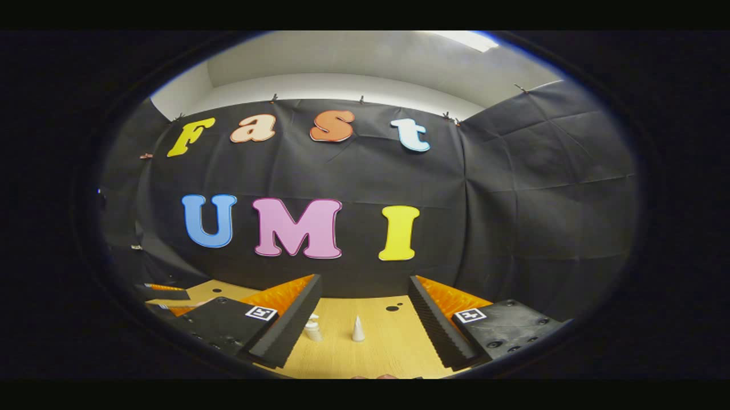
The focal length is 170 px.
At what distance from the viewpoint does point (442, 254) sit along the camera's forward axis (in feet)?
2.538

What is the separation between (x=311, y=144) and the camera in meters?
0.642

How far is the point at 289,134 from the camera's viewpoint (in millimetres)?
624

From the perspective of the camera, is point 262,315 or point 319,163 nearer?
point 262,315

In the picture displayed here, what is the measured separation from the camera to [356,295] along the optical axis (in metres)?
0.739

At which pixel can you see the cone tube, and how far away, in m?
(357, 329), 0.439 m

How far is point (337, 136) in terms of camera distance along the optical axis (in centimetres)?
66.8

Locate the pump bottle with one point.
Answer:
(312, 329)

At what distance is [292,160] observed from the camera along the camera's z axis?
62.9 centimetres

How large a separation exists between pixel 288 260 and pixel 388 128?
80.5cm

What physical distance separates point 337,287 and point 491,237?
2.542 ft

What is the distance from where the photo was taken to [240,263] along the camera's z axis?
2.049ft

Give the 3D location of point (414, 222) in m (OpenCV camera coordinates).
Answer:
(0.212, 0.018, 0.733)

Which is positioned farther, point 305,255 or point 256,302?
point 305,255

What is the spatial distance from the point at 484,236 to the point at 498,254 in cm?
13.5

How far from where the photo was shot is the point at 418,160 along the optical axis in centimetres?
72.2

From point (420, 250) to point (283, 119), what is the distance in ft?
3.177

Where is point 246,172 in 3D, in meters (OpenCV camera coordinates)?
(-0.528, -0.235, 0.596)
